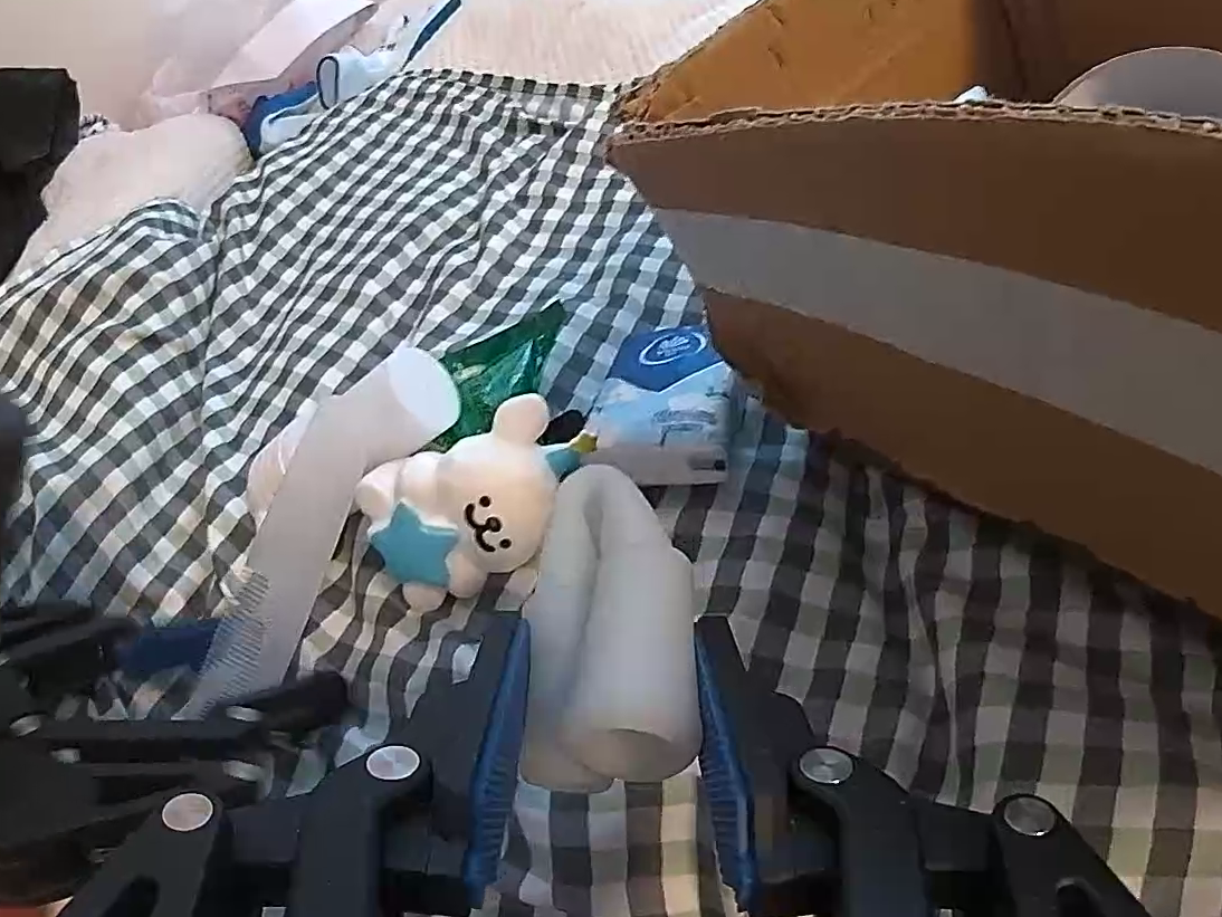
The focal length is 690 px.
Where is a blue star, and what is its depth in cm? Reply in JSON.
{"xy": [413, 551], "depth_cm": 20.3}
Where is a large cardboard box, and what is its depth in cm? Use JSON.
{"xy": [1182, 374], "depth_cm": 8.0}
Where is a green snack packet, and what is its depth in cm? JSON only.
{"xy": [494, 369], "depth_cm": 25.7}
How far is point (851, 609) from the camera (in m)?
0.192
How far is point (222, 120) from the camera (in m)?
0.520
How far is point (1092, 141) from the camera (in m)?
0.068
